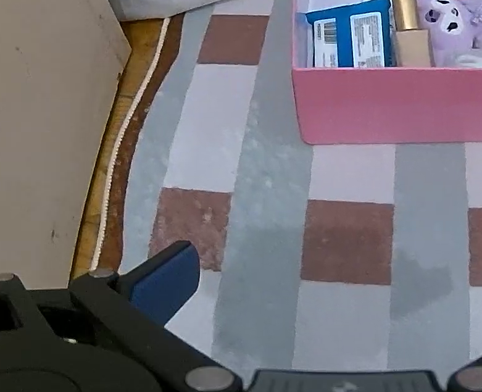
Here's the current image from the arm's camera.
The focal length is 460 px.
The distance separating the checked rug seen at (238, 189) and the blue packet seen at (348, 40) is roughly 16.6 centimetres.
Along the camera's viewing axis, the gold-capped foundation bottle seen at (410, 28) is 36.6 centimetres out.
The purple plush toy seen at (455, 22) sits 37.4 centimetres from the camera.
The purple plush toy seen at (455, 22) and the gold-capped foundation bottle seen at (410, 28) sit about 5.2 centimetres from each other.
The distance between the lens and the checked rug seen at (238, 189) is 39.0 centimetres.
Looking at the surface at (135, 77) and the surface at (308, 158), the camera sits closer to the surface at (308, 158).
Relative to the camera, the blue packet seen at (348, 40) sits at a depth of 39.3 centimetres.
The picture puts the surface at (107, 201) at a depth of 40.8 centimetres.
